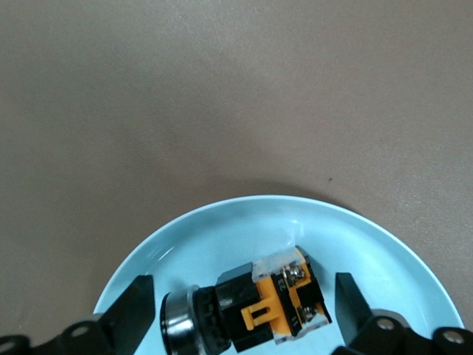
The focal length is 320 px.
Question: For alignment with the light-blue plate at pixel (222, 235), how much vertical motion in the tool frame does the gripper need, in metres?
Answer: 0.024 m up

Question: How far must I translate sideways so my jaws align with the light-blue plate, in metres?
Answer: 0.012 m left

